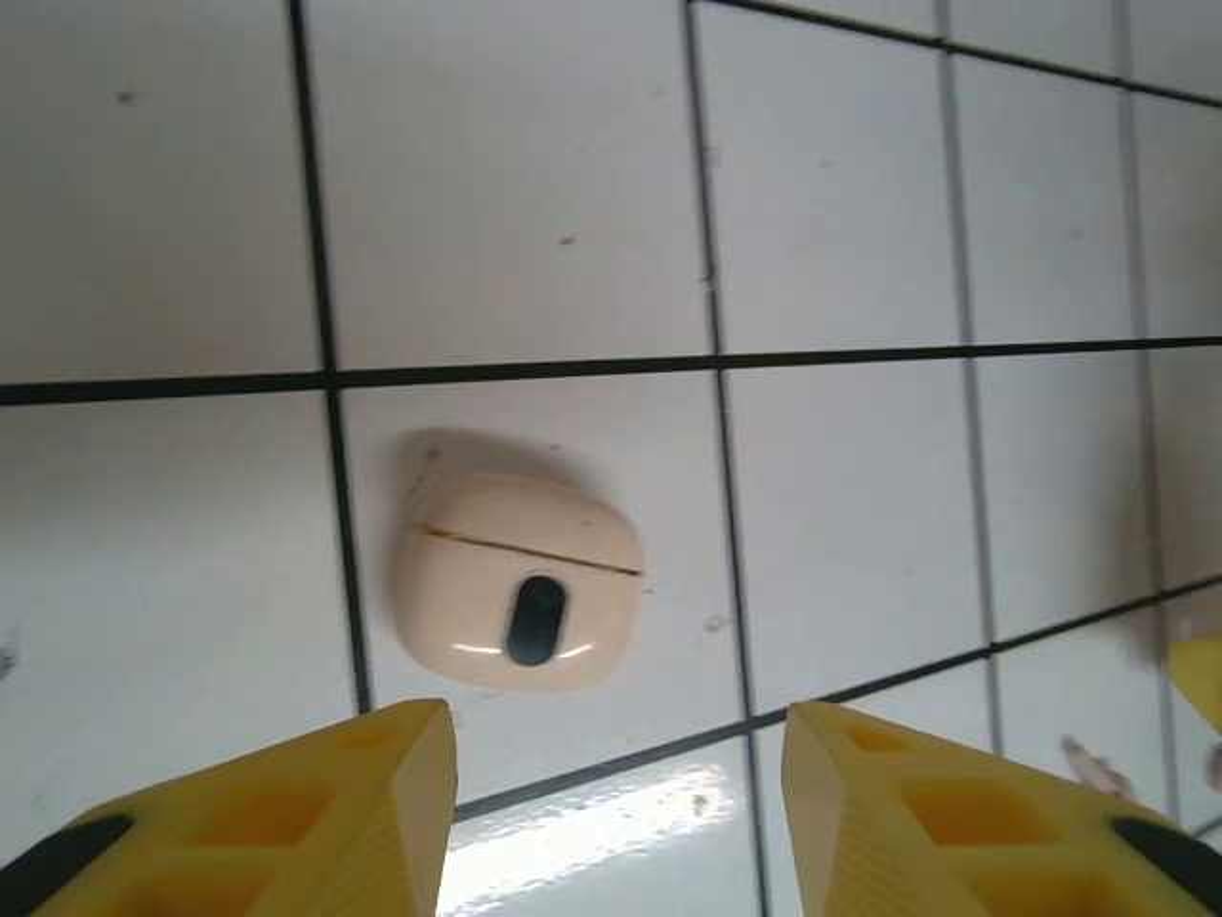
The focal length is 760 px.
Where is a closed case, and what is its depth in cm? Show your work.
Location: (520, 583)
Edge pixels: (401, 561), (635, 608)
Size in pixels = √((635 - 401)² + (608 - 561)²) = 239 px
Actual size ≈ 5.2 cm
Distance = focal length × actual size / size in pixels = 760 × 5.2 / 239 = 16.5 cm
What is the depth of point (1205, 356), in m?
0.312
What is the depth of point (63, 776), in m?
0.140
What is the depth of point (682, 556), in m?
0.199
